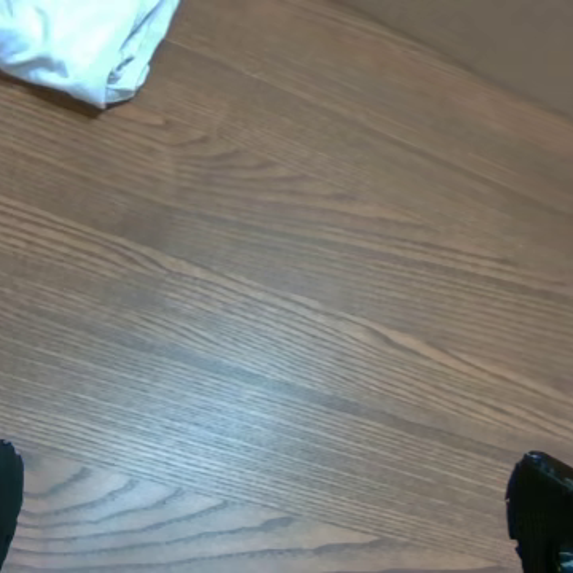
How far are the tips of the gripper jaws from the cloth at 74,45? I need it in millimetres. Roughly is fine. Just the number.
388
